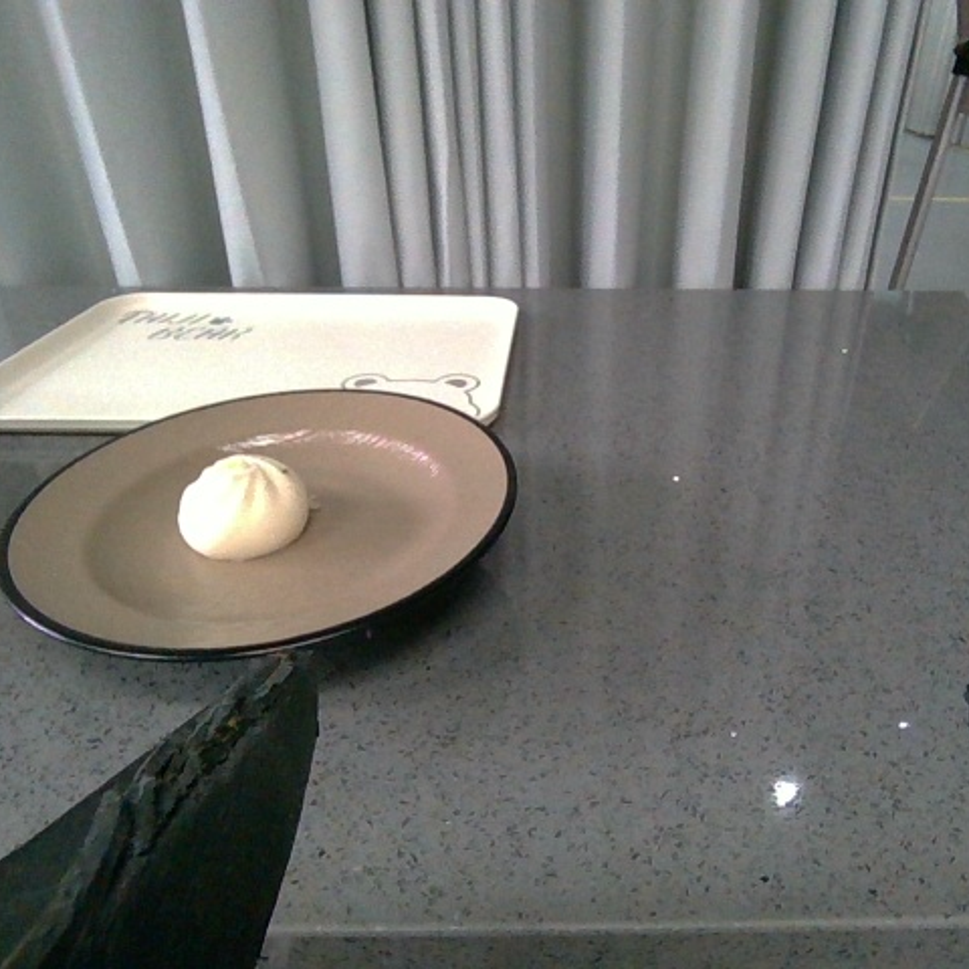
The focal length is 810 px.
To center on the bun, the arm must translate left.
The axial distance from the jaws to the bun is 23.1 cm.
